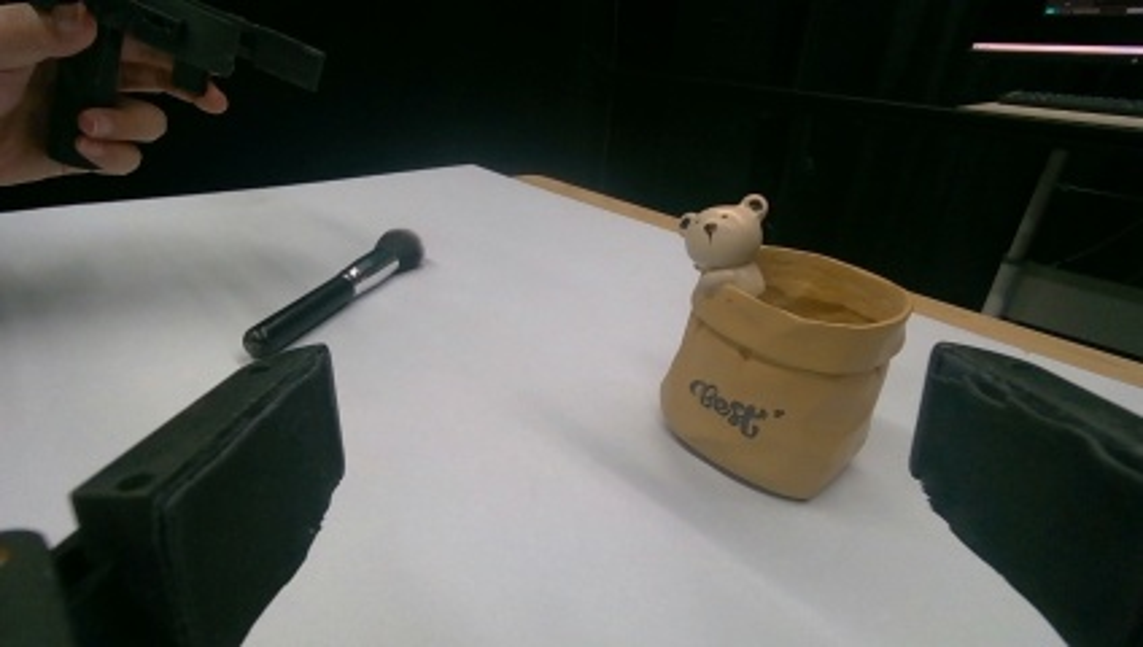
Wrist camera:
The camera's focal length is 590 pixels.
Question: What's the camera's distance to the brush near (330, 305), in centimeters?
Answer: It's 33.5 centimeters away.

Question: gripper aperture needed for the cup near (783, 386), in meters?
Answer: 0.073 meters or so.

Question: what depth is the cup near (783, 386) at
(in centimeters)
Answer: Its depth is about 20.5 centimeters.

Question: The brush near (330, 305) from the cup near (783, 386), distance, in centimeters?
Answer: Looks like 25.1 centimeters.

